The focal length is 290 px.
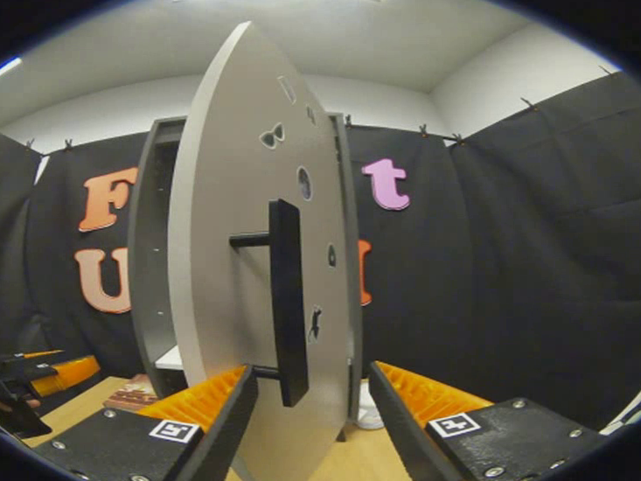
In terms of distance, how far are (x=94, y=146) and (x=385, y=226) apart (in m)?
1.323

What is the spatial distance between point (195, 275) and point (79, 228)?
1097mm

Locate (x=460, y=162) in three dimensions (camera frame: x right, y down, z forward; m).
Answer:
(0.678, -0.440, 1.180)

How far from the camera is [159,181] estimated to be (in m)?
0.510

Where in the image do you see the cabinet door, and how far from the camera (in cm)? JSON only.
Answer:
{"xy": [233, 288], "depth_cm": 16.7}

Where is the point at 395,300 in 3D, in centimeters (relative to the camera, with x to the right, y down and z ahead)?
(29.8, 26.2, 103.8)

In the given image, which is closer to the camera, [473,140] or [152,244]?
[152,244]

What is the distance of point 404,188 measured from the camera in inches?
45.25

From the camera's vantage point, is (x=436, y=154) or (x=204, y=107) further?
(x=436, y=154)

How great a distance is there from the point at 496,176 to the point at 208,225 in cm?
123.0

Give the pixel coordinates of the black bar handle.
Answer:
(287, 301)

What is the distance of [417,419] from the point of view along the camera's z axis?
80 millimetres

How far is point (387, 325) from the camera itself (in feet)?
3.336

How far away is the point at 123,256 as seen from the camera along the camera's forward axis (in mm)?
817

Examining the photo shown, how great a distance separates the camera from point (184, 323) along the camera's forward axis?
12.7cm

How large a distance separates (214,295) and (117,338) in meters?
0.997

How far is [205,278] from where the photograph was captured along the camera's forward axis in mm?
143

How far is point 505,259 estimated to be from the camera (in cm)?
94.3

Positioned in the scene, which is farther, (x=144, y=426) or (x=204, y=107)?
(x=204, y=107)
